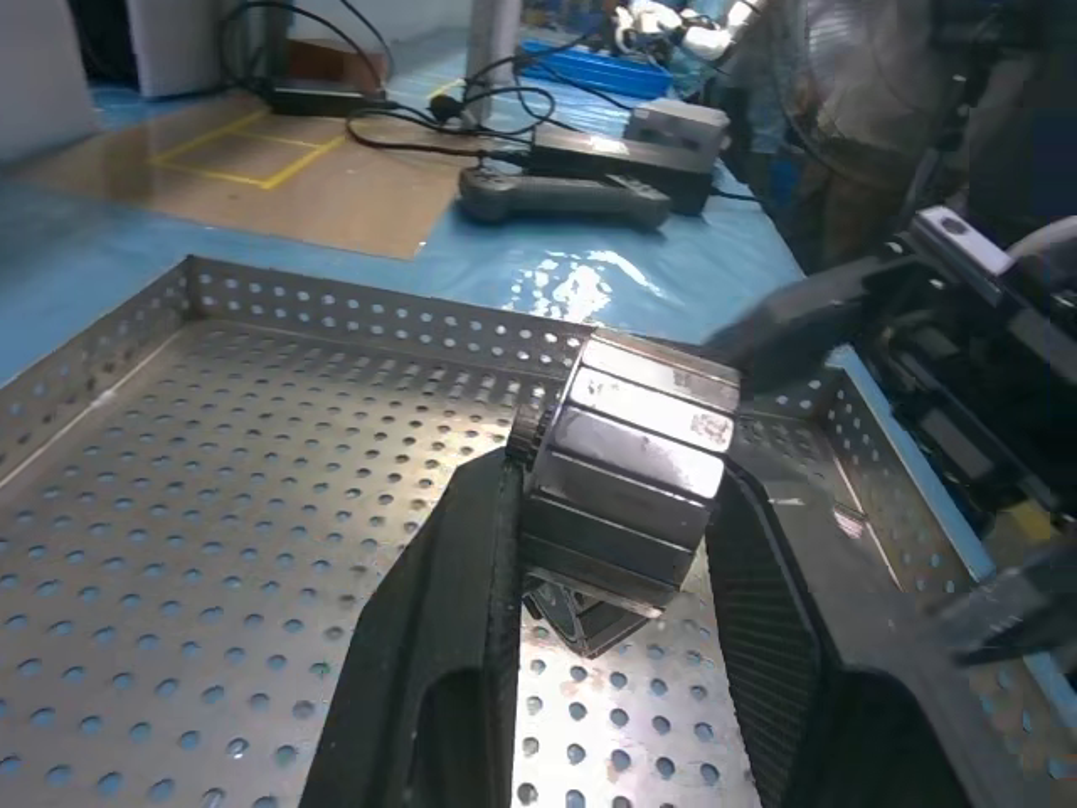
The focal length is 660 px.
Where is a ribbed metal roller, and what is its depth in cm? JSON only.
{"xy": [630, 453], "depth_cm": 8.6}
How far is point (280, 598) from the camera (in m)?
0.234
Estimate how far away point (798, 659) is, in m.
0.062
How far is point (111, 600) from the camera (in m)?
0.223
